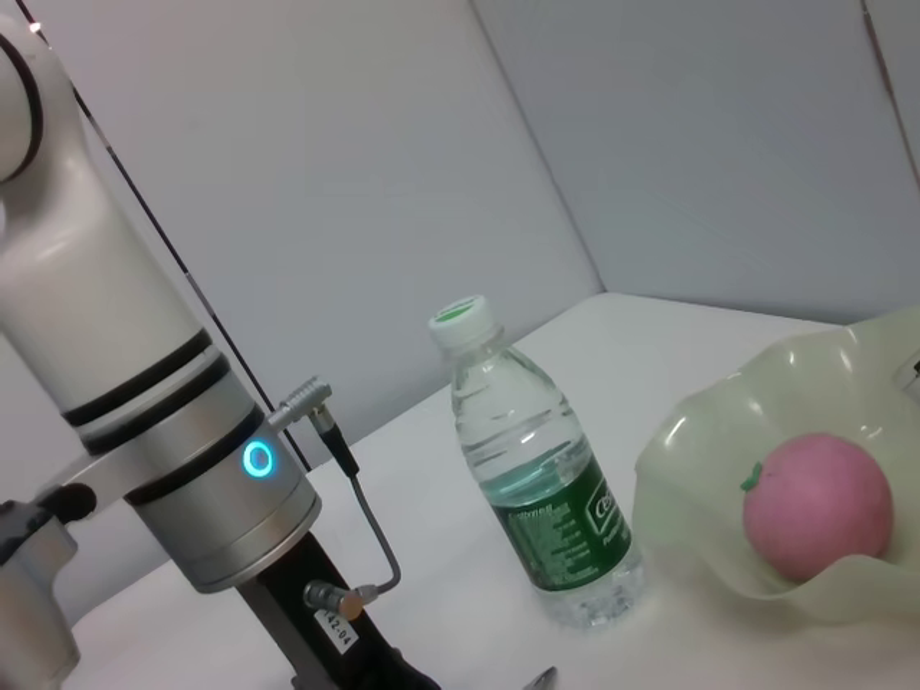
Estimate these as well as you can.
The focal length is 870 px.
Would the bottle make it through a 40 millimeters-wide passage? Answer yes or no.
Answer: No
How much length does the bottle have in mm? Just the number.
Answer: 180
What's the z-distance of the pale green fruit plate from the camera in mm? Just the number.
Answer: 494
Find the distance between the bottle and the camera. I need it in mm. Just the number.
Answer: 418
